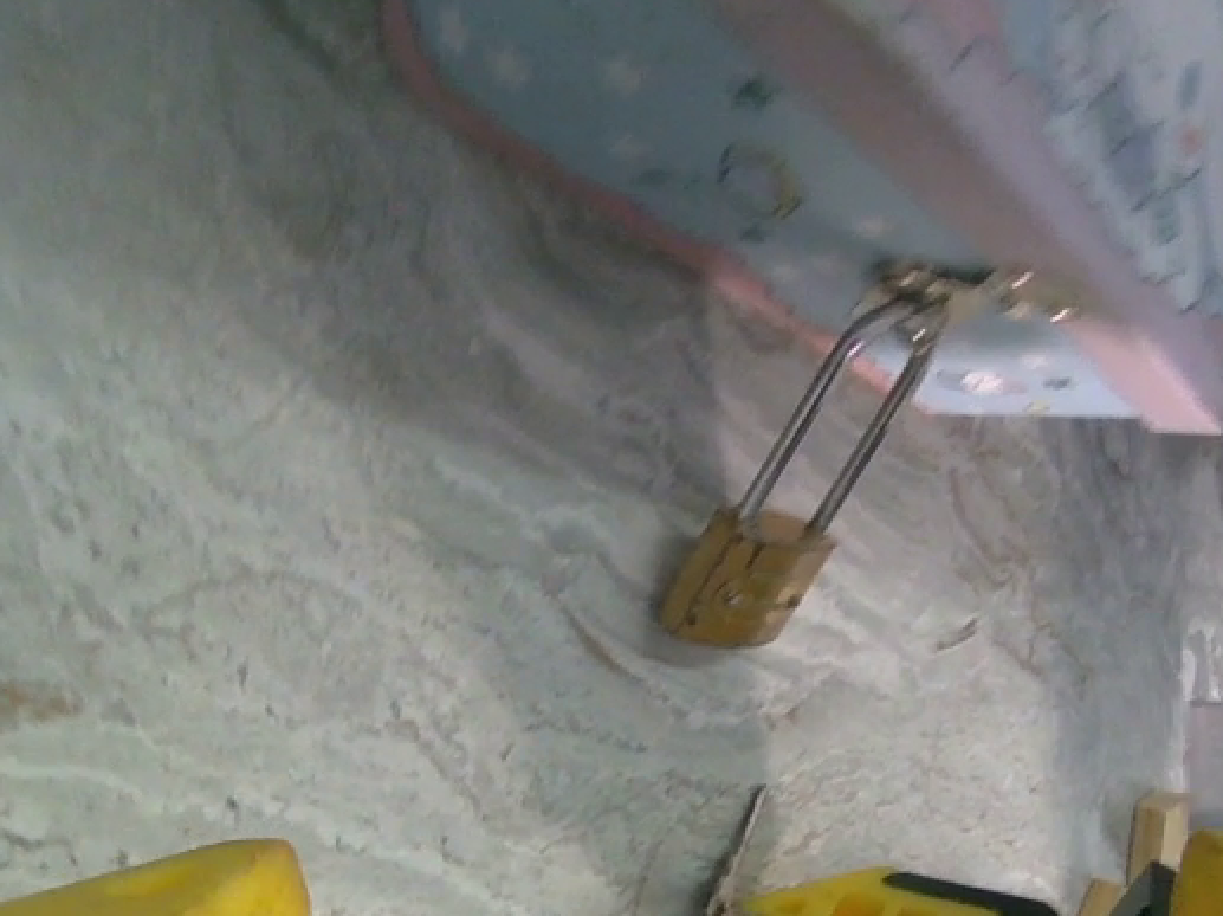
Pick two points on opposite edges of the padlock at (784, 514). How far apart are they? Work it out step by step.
Physical size ≈ 7.7 cm
Opposite edges: (703, 642), (929, 289)
Size in pixels = √((929 - 703)² + (642 - 289)²) = 419 px
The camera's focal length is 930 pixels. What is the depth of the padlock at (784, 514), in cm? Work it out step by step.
Distance from the camera = focal length × physical size / size in pixels = 930 × 7.7 / 419 = 17.1 cm
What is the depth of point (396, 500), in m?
0.14
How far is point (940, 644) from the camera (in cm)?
27.3
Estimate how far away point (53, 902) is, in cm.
7.7
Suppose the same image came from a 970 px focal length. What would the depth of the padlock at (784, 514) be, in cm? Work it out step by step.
Distance from the camera = focal length × physical size / size in pixels = 970 × 7.7 / 419 = 17.8 cm
